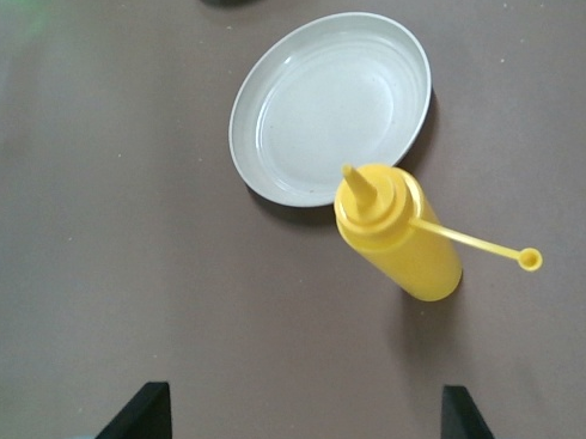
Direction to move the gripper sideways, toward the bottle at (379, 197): right.
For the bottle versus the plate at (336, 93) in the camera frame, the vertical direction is down.
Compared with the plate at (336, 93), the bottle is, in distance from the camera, closer.
